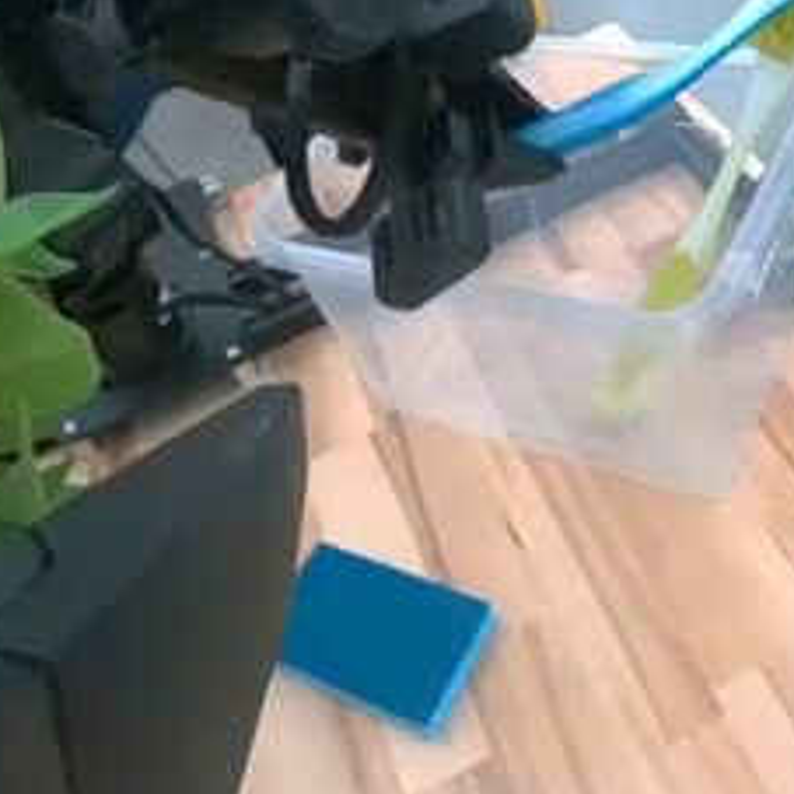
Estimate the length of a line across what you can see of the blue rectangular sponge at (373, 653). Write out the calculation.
Physical size ≈ 6.1 cm
Edges: (353, 700), (409, 575)
Size in the image = √((409 - 353)² + (700 - 575)²) = 137 px
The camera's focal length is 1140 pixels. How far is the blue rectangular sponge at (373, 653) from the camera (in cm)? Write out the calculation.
Distance = focal length × physical size / size in the image = 1140 × 6.1 / 137 = 50.8 cm
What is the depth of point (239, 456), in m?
0.085
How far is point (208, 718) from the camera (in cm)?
7.8
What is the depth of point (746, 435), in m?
0.555
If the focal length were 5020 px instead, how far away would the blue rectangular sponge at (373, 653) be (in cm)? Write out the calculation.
Distance = focal length × physical size / size in the image = 5020 × 6.1 / 137 = 223.5 cm
